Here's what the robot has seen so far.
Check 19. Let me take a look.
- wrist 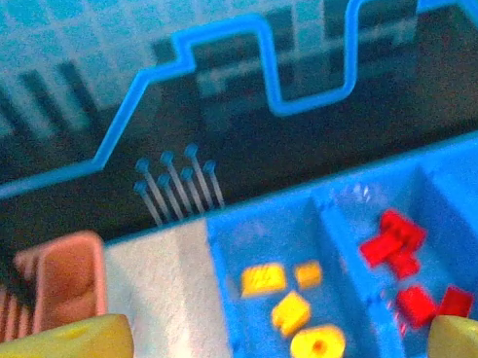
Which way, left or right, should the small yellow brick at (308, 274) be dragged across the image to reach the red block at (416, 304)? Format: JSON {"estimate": "right"}
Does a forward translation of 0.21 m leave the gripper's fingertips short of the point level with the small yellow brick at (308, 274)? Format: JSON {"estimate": true}
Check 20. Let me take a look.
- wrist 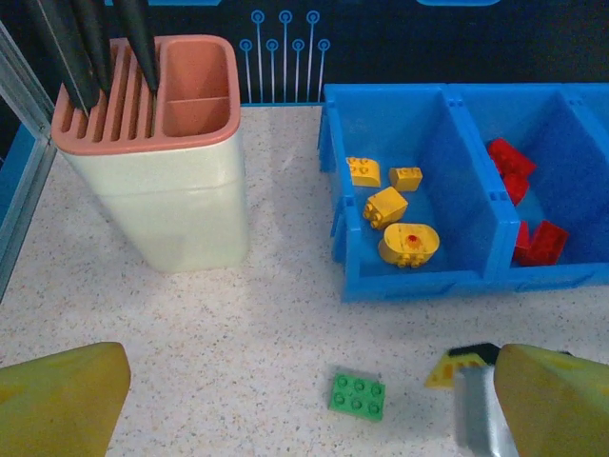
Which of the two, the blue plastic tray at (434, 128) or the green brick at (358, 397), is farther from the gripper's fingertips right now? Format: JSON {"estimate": "blue plastic tray"}
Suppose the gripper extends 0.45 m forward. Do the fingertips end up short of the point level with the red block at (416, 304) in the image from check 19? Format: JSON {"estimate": false}
